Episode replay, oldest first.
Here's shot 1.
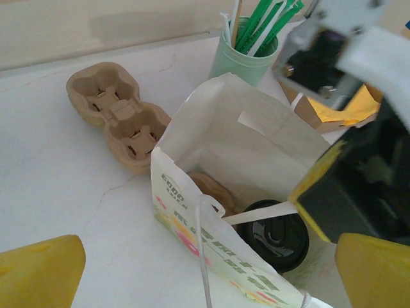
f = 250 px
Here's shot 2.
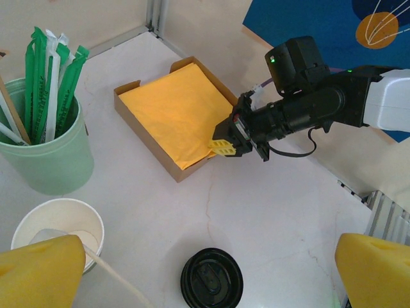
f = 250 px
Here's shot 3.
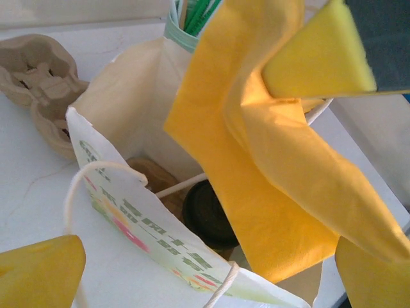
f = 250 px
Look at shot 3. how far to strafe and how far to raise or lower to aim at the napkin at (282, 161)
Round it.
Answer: 3 centimeters right, then 3 centimeters up
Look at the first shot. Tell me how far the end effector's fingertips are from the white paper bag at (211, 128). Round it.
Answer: 24 centimeters
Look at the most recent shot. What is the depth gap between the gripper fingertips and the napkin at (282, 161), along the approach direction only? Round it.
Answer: 2 centimeters
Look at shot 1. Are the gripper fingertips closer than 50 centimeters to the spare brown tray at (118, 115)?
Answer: Yes
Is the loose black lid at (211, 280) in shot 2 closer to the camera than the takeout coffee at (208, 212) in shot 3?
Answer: No
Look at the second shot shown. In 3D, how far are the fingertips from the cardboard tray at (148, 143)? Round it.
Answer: 40 centimeters
